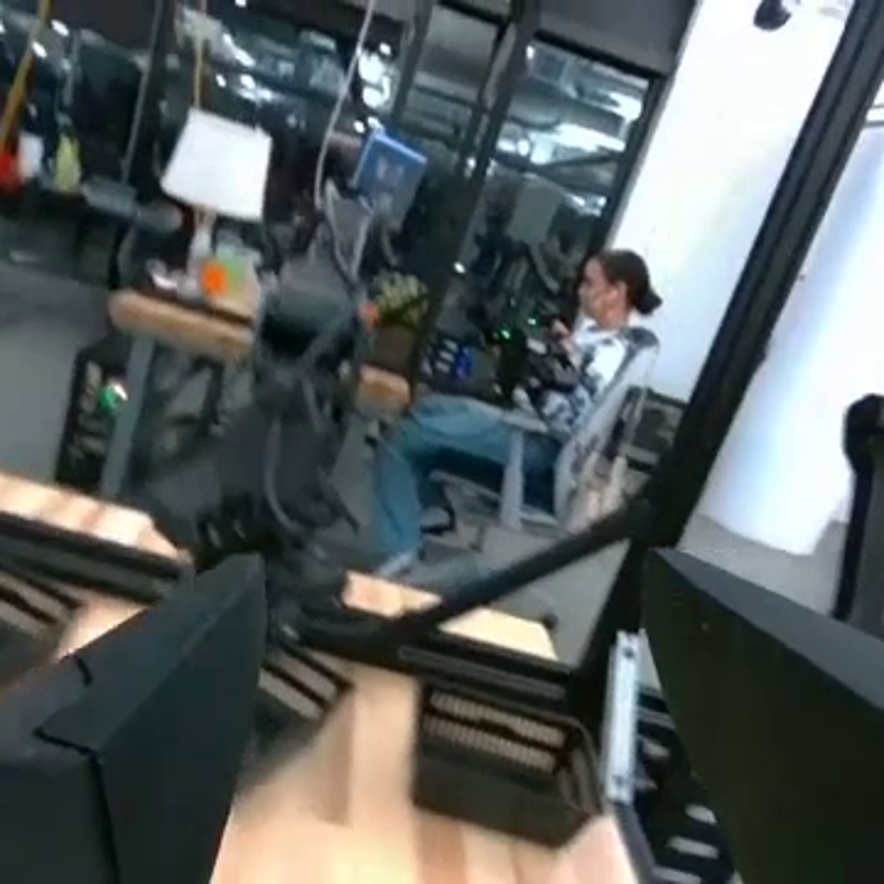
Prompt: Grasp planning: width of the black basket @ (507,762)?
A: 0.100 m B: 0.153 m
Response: B

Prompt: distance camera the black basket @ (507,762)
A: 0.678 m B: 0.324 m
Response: A

